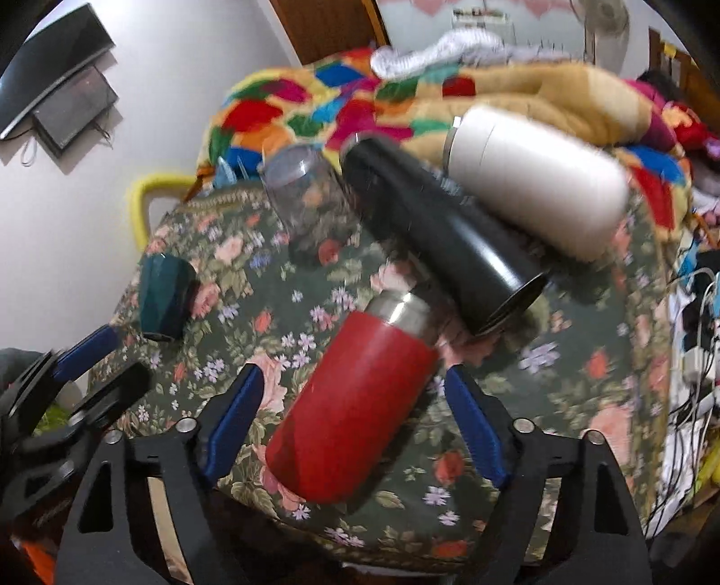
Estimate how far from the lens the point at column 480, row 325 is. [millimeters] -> 137
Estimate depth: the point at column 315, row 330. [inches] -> 8.7
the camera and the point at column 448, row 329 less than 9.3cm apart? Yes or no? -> no
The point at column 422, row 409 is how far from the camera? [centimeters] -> 16.8
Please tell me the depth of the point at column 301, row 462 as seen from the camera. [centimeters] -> 12.2
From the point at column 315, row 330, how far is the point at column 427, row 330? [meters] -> 0.106
